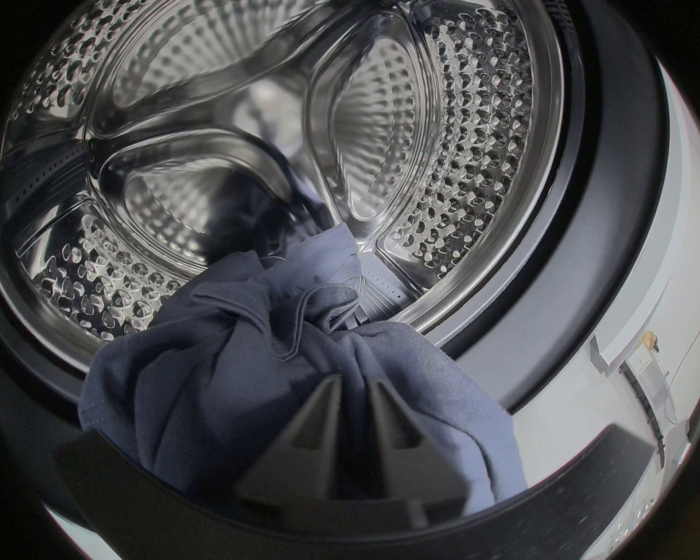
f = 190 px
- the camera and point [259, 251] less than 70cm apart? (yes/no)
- yes
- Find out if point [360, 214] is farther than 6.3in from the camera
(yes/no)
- yes
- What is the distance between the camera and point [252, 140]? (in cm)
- approx. 17.1cm
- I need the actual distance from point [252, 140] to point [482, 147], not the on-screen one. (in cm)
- approx. 28.1cm
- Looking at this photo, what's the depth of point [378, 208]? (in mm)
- approx. 311mm
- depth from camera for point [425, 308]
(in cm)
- approx. 13.5cm
